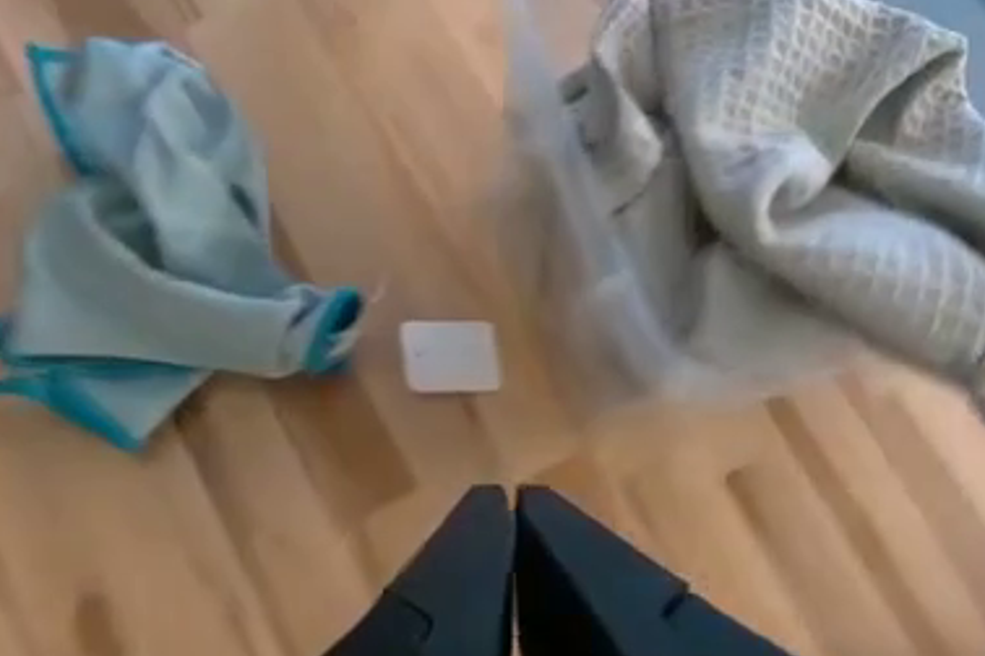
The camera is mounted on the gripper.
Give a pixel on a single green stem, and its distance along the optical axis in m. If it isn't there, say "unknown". unknown
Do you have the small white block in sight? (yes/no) Yes
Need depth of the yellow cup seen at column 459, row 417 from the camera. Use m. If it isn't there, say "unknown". unknown
